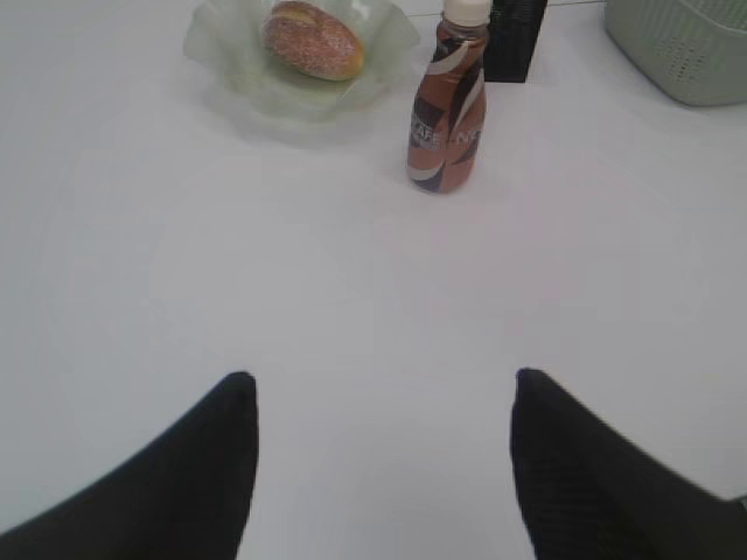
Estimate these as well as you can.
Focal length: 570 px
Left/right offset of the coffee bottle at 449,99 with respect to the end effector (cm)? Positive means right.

+5.1

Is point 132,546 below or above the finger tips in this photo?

below

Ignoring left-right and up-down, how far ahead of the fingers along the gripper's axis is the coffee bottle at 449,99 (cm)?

33.8

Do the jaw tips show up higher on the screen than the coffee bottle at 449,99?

no

